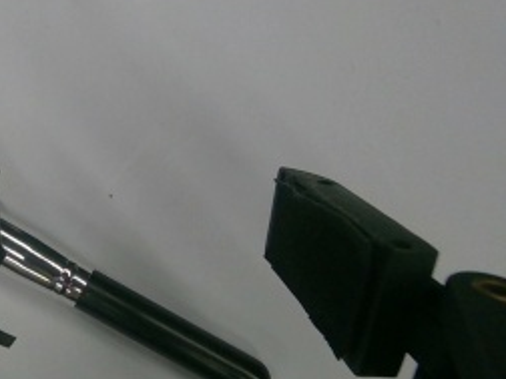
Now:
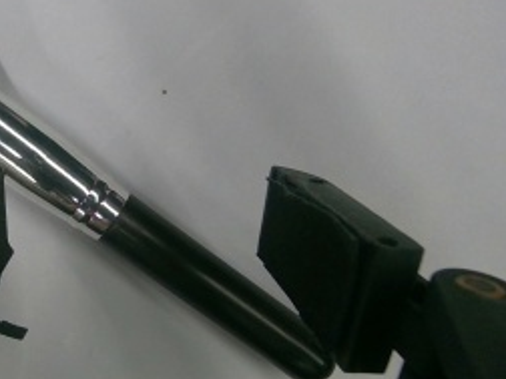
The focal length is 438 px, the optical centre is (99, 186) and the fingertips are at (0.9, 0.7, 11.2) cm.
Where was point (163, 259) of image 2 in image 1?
[123, 313]
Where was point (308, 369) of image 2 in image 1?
out of view
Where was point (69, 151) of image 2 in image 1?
[46, 243]
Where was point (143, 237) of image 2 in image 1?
[107, 298]
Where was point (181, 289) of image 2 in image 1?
[141, 335]
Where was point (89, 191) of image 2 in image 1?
[63, 269]
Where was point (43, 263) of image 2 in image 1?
[34, 334]
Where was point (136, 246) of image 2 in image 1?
[101, 306]
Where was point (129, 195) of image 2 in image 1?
[93, 270]
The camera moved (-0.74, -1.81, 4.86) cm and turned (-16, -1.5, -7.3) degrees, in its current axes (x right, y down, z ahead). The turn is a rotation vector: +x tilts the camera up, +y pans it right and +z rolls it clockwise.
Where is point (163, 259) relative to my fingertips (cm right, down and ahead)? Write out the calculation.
Match in image 1: (123, 313)
Lens distortion: small
Without the rotation = (123, 313) rotated by (16, 1.5, 7.3) degrees = (125, 190)
Disparity in y = 190 - 259 = -69 px
Pixels from centre = 190 - 186 = 4 px
Depth = (focal length * move down - pixels from centre * move ahead) / disparity = (438 * (-1.81) - 4 * 4.86) / (-69) = (-792.78 - 19.44) / (-69) = -812.22 / (-69) = 11.8 cm
Right of the camera = (x - centre x) * depth / focal length = (163 - 99) * 11.8 / 438 = 1.7 cm
Down from the camera = (y - centre y) * depth / focal length = (259 - 186) * 11.8 / 438 = 2.0 cm
Offset = (right, down, depth) - fingertips = (1.7, 2.0, 11.8) - (0.9, 0.7, 11.2) = (0.8, 1.3, 0.6) cm
Between the fingers? maybe
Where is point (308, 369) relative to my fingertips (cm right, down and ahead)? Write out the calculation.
Match in image 1: out of view, so can't triangulate
Estimated depth: about 12.2 cm
Right of the camera = (x - centre x) * depth / focal length = (308 - 99) * 12.2 / 438 = 5.8 cm
Down from the camera = (y - centre y) * depth / focal length = (369 - 186) * 12.2 / 438 = 5.1 cm
Offset = (right, down, depth) - fingertips = (5.8, 5.1, 12.2) - (0.9, 0.7, 11.2) = (4.9, 4.4, 1.0) cm
Between the fingers? no
